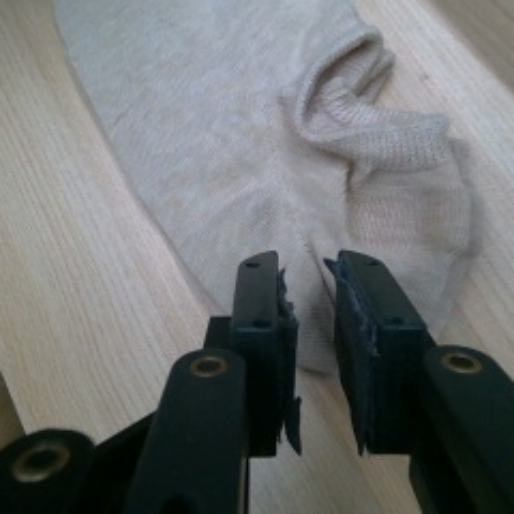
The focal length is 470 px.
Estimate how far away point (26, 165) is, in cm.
16.0
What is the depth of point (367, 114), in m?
0.132
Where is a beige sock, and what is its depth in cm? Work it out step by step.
Location: (234, 86)
Endpoints: (161, 223), (391, 70)
Span in pixels = sqrt((391 - 161)**2 + (223 - 70)**2) = 276 px
Actual span ~ 8.4 cm
Distance = focal length * actual span / span in pixels = 470 * 8.4 / 276 = 14.3 cm
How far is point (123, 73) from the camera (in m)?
0.159
